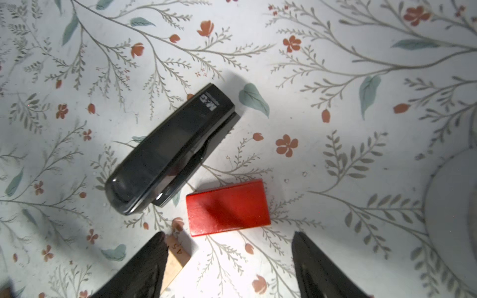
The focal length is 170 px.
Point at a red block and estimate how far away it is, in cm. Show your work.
Location: (232, 207)
Edge pixels: (188, 215), (266, 201)
Apparent size = √((266 - 188)² + (215 - 201)²) = 79 px
True size ≈ 5.8 cm
Distance = focal length · true size / apparent size = 170 · 5.8 / 79 = 12.5 cm
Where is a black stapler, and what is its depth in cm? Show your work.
Location: (159, 165)
Edge pixels: (116, 209), (228, 97)
Apparent size = √((228 - 116)² + (209 - 97)²) = 158 px
True size ≈ 9.7 cm
Distance = focal length · true size / apparent size = 170 · 9.7 / 158 = 10.4 cm
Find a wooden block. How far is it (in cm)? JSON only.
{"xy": [178, 258], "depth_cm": 12.7}
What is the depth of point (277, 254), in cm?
12.5
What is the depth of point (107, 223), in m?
0.16
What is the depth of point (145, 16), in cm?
17.4
